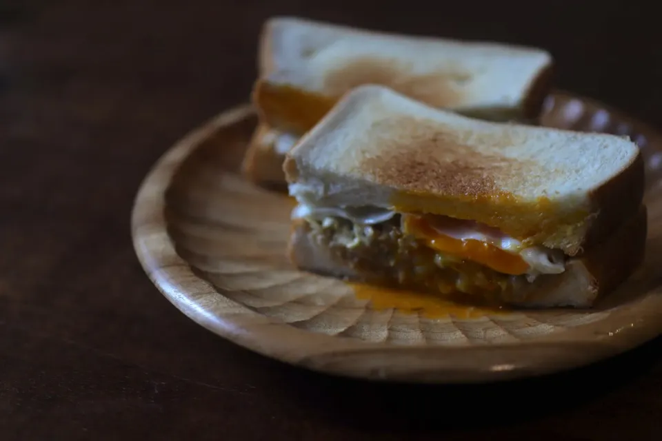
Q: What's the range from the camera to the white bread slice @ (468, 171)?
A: 0.323m
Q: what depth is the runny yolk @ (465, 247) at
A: 0.311m
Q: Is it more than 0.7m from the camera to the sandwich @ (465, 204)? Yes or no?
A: no
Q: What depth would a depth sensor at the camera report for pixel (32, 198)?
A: 0.376m
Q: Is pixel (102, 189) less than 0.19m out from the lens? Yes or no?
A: no
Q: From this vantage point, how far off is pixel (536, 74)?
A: 0.386m
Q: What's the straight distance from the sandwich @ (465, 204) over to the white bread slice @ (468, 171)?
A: 0.020m
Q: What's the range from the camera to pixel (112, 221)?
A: 0.364m
